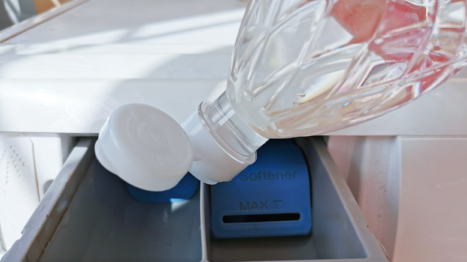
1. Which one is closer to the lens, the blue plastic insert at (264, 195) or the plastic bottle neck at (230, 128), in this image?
The plastic bottle neck
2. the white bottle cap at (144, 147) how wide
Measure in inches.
1.6 inches
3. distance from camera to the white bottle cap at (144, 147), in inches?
10.7 inches
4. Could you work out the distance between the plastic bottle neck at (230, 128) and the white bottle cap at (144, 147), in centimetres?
4.7 centimetres
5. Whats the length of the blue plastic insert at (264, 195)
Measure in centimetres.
6.9 centimetres
